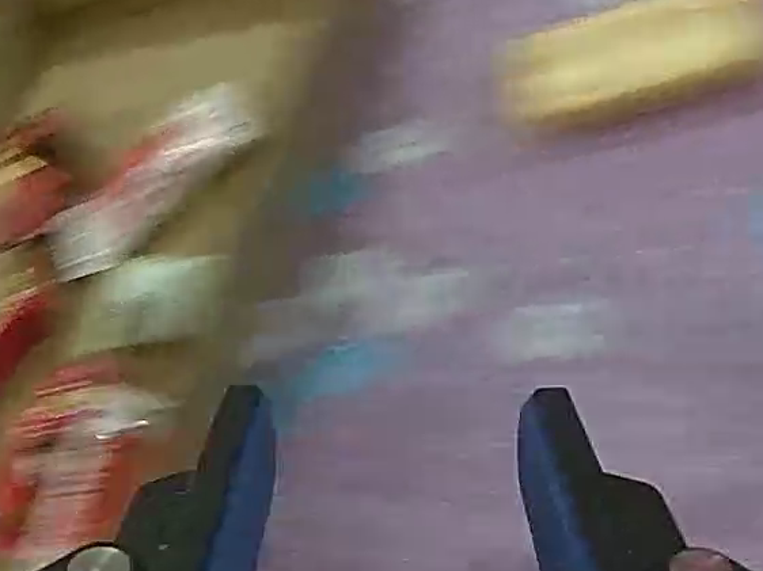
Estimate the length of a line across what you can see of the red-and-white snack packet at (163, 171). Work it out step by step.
Real size ≈ 9.2 cm
Opposite edges: (57, 270), (242, 99)
Size in pixels = √((242 − 57)² + (270 − 99)²) = 252 px
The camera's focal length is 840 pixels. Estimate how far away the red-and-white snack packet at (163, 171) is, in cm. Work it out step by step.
Depth = focal length × real size ÷ size in pixels = 840 × 9.2 ÷ 252 = 30.7 cm
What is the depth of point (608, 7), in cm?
25.0
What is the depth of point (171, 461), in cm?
20.5
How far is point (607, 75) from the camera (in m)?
0.225
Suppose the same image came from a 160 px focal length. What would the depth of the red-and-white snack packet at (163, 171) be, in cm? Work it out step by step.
Depth = focal length × real size ÷ size in pixels = 160 × 9.2 ÷ 252 = 5.8 cm
